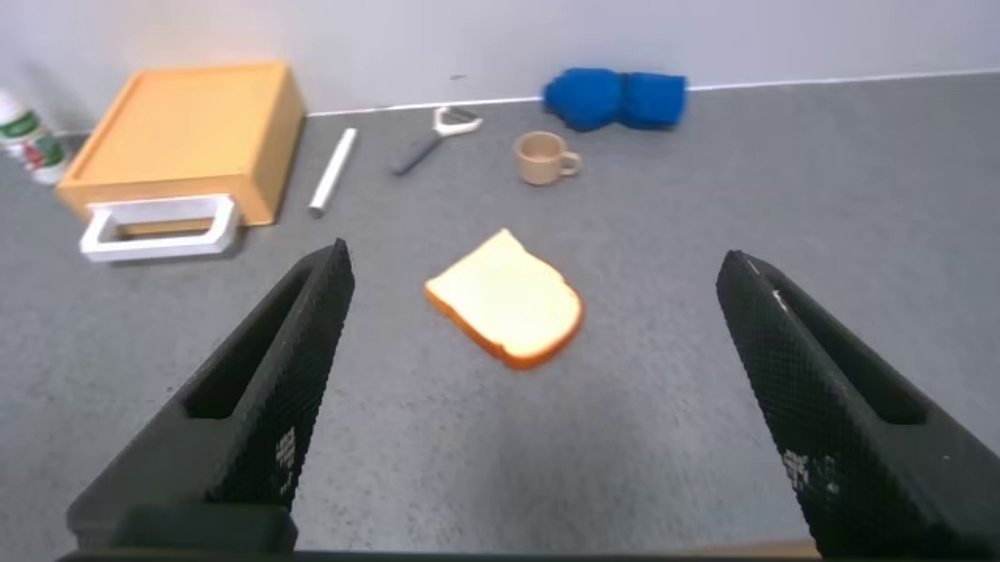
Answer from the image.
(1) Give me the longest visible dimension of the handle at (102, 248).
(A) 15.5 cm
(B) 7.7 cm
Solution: (A)
